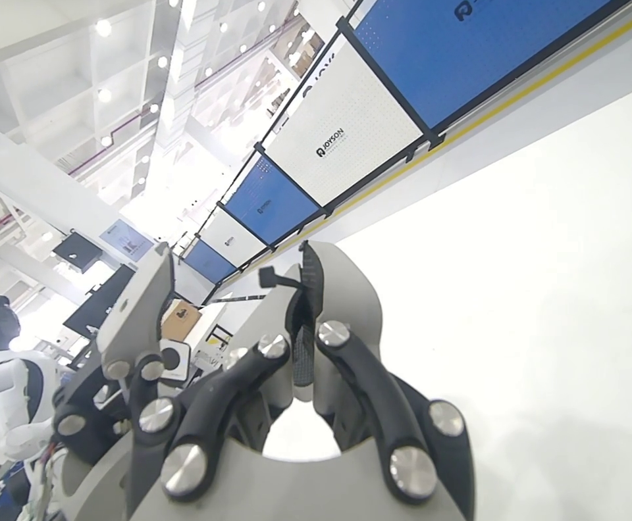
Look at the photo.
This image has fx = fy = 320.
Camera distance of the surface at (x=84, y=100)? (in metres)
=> 6.135 m
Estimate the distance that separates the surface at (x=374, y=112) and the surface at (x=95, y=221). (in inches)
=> 189.2 in
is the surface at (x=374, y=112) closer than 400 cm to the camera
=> yes
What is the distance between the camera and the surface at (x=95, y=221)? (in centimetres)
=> 479.2 cm
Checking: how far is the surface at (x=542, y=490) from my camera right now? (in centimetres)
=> 17.5 cm
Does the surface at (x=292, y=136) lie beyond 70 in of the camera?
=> yes
